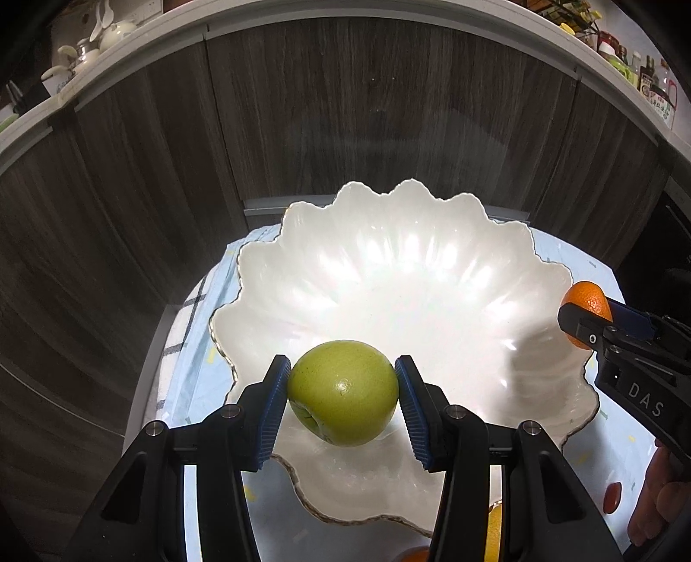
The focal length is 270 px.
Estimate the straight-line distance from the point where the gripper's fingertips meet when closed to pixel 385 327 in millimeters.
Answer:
96

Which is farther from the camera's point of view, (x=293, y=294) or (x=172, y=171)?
(x=172, y=171)

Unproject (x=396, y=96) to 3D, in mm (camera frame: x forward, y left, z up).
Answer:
(297, -77, 282)

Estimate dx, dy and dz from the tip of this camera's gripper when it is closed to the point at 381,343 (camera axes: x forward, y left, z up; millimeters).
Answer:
(79, -32, -5)

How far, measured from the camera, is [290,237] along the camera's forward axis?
0.217 metres

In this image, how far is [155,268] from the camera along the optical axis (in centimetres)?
59.7

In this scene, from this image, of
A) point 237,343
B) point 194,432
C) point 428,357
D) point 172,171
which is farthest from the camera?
point 172,171

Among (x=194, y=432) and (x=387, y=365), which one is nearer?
(x=194, y=432)

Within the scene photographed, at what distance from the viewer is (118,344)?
1.630 feet

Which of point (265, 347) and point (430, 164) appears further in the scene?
point (430, 164)

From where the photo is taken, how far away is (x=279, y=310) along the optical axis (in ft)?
0.662

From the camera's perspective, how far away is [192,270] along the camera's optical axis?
604 mm

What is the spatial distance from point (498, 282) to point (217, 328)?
24.5 cm

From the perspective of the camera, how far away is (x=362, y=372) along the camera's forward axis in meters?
0.097

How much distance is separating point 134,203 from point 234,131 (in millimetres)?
307

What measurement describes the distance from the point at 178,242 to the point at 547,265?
670 millimetres

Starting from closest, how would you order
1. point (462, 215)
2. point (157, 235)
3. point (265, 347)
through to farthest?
point (265, 347)
point (462, 215)
point (157, 235)

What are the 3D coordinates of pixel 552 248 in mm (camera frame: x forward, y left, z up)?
(287, -299, 65)

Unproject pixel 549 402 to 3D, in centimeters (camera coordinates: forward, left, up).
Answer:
(14.2, -15.6, -8.1)

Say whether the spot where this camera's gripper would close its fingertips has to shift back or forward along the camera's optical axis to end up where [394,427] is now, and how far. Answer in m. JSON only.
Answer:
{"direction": "forward", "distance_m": 0.034}

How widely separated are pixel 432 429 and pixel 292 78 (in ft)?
1.351

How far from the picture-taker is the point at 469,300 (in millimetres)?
234

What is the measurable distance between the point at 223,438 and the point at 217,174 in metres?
0.464

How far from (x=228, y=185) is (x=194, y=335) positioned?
1.051ft

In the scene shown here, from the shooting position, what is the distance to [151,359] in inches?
25.11

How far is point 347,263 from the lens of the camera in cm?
24.6

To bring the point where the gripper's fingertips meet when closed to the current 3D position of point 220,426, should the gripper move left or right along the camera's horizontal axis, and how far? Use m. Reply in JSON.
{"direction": "left", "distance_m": 0.035}
